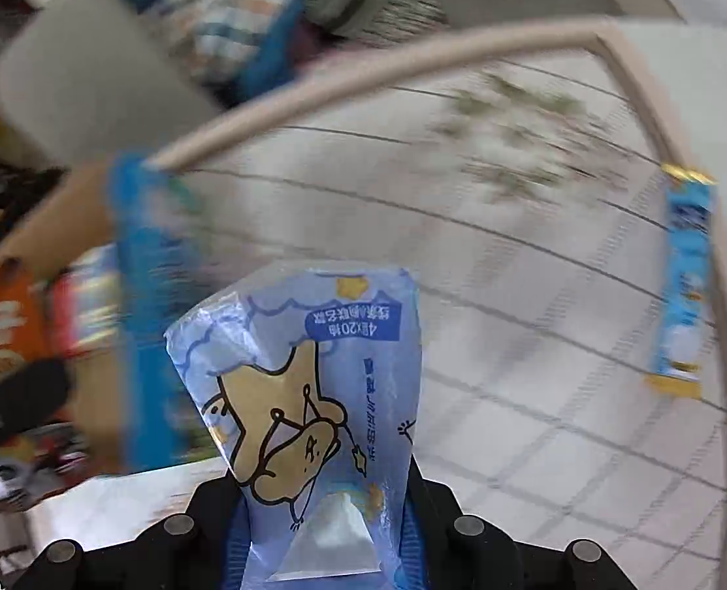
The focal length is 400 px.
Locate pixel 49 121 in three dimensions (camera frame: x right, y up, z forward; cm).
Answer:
(-64.0, 40.0, 60.3)

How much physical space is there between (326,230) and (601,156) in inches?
9.00

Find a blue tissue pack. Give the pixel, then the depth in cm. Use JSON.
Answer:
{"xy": [306, 399], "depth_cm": 7.9}

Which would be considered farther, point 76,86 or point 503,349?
point 76,86

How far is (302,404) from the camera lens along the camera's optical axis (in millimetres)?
79

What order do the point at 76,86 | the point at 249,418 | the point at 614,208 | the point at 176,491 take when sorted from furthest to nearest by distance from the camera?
the point at 76,86 → the point at 176,491 → the point at 614,208 → the point at 249,418

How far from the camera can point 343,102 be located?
330mm

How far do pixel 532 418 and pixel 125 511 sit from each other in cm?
40.2

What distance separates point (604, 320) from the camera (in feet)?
0.805

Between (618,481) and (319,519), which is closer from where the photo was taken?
(319,519)

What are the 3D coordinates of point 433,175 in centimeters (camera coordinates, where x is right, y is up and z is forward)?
(5.4, 9.2, 29.7)

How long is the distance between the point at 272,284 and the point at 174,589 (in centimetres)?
6.0

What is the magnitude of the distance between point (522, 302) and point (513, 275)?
20 millimetres

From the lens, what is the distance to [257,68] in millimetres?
713

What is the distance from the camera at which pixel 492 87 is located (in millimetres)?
296

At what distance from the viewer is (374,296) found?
0.081 m

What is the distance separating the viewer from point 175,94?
0.664 m

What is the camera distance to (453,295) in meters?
0.277
